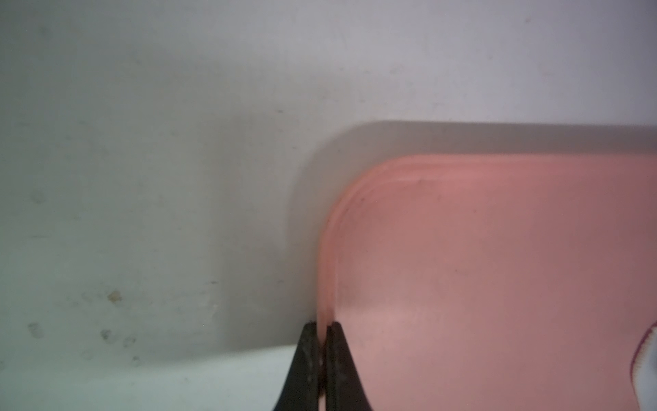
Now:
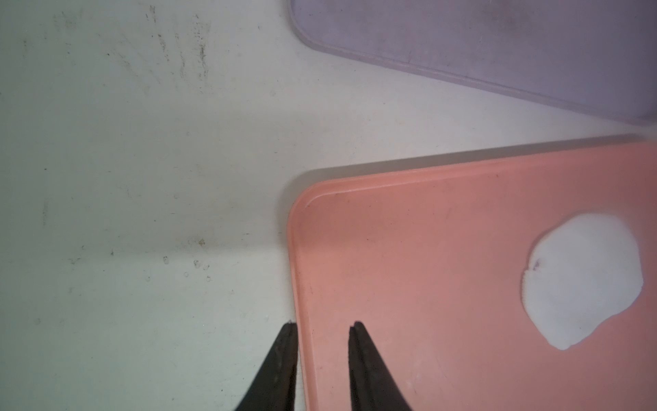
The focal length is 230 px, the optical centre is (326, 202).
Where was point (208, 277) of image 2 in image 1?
[133, 357]
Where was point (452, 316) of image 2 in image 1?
out of view
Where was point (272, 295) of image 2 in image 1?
[257, 386]
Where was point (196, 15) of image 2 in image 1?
out of view
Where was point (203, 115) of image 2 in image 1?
out of view
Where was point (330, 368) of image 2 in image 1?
out of view
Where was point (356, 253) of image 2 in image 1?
[414, 326]
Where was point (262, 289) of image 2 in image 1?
[239, 378]
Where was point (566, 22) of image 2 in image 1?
out of view
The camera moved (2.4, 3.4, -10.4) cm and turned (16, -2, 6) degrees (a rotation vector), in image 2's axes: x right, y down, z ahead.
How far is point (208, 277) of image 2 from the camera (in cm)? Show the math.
Match in image 1: (133, 357)
Lens distortion: small, but non-square pixels can throw off triangulation
Depth by eye ≈ 17.8 cm
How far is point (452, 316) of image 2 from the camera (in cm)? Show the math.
Match in image 1: out of view, so can't triangulate
Depth by eye ≈ 19.0 cm
